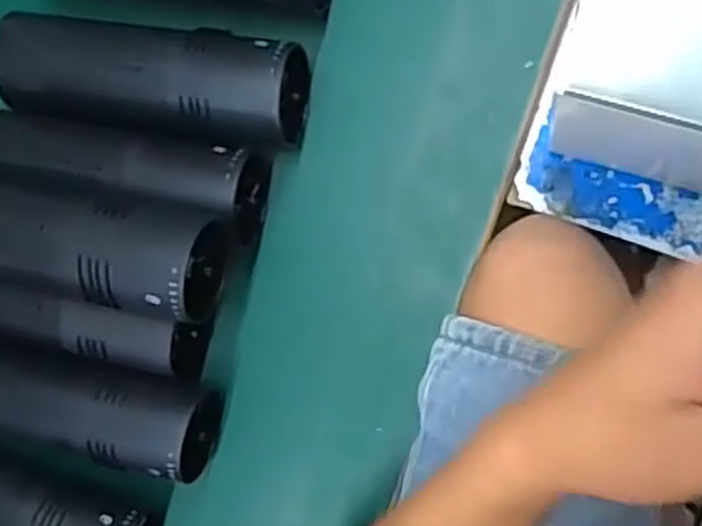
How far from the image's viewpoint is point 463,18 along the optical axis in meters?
0.472

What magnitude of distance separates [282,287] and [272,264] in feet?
0.049

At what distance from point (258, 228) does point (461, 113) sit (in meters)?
0.134

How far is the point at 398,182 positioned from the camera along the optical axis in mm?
489

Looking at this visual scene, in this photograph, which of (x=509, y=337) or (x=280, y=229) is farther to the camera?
(x=280, y=229)

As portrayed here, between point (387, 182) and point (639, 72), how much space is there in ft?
0.621

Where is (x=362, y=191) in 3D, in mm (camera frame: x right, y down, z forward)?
(7, -41, 492)

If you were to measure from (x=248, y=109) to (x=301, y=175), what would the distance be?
2.58 inches

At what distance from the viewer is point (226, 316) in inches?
19.47

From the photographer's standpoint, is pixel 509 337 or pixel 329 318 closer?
pixel 509 337

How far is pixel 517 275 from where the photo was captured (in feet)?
1.280

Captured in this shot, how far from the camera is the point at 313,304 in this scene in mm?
501

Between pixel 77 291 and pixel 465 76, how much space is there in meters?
0.237

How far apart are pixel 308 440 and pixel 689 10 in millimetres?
318

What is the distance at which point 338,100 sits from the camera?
1.591 feet

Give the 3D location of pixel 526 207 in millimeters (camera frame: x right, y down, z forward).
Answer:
(101, -31, 473)

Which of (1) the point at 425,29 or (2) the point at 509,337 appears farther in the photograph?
(1) the point at 425,29

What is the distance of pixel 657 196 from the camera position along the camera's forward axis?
18.07 inches

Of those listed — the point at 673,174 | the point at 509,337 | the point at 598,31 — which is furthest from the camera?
the point at 673,174

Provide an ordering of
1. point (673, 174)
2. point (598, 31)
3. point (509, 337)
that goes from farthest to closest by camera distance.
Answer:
point (673, 174) → point (509, 337) → point (598, 31)

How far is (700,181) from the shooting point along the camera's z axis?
455 millimetres

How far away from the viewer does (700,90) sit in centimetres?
31.8

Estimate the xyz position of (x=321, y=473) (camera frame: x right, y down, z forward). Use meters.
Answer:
(-0.018, 0.130, 0.503)
